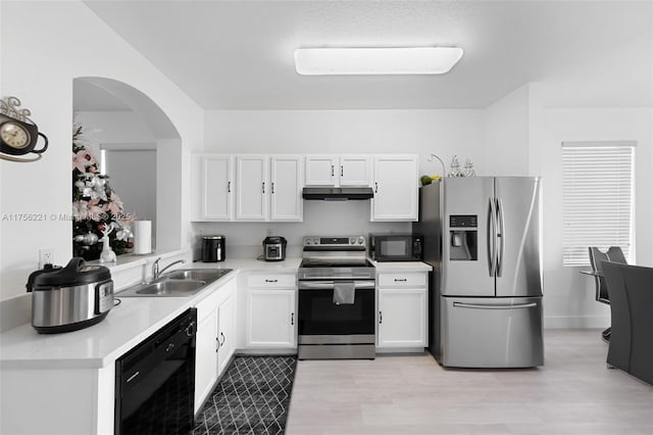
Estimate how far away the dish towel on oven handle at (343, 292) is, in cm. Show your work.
Edge pixels: (343, 282), (343, 304)
Real span ≈ 21.2 cm
Span in pixels = 304 − 282 = 22 px
Focal length ≈ 330 px
Distance from the camera = focal length × real span ÷ span in pixels = 330 × 21.2 ÷ 22 = 318.0 cm
